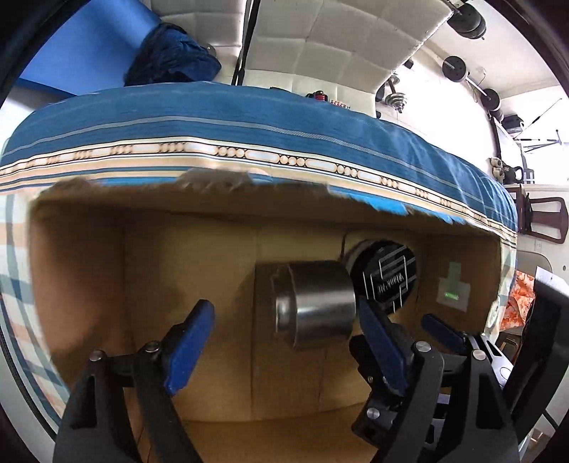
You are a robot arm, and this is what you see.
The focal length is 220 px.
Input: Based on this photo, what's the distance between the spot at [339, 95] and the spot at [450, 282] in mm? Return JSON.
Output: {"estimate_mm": 571}
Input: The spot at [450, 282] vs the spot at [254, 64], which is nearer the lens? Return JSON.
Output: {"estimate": "spot at [450, 282]"}
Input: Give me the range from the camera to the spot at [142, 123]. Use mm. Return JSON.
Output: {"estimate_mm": 145}
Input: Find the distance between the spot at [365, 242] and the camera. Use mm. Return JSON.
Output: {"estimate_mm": 200}
